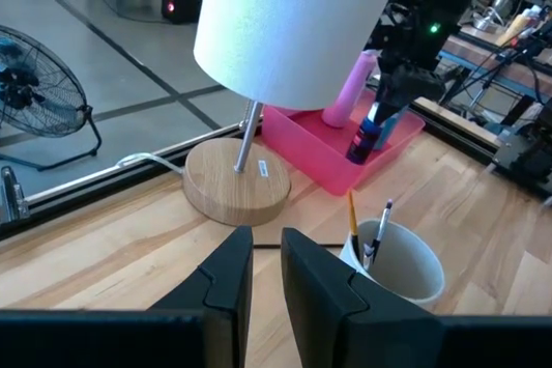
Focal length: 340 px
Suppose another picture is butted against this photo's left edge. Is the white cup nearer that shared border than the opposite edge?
No.

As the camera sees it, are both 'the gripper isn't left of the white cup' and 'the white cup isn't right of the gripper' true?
No.

